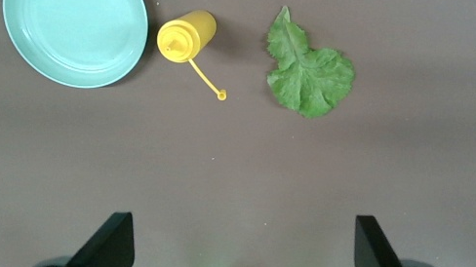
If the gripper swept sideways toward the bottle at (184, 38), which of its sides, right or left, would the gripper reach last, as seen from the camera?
left
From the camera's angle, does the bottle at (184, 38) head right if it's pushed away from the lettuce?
no
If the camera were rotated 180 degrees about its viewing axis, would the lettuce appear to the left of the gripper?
yes
